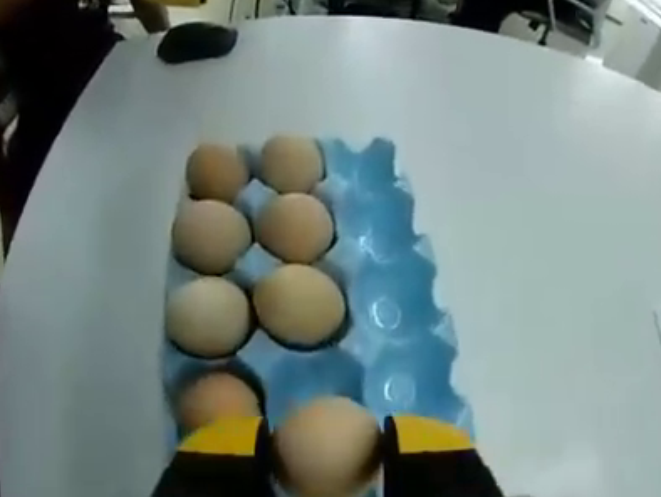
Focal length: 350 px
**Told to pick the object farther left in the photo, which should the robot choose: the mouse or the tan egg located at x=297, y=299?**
The mouse.

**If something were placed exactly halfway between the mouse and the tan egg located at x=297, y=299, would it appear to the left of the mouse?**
No.

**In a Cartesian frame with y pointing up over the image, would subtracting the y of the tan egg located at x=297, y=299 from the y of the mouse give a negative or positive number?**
Positive.

